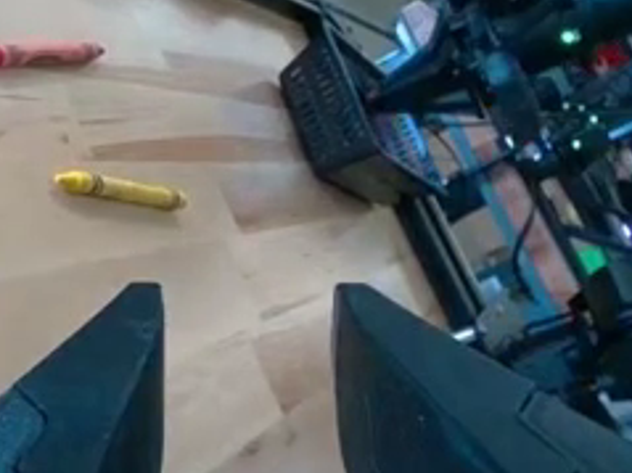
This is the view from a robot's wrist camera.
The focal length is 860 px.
Of the two, point [442, 395] and point [88, 141], the one nearest the camera is point [442, 395].
Point [419, 471] appears at a camera distance of 3.2 inches.
The segment joining point [374, 365] and point [419, 471] has a length of 0.5 inches.
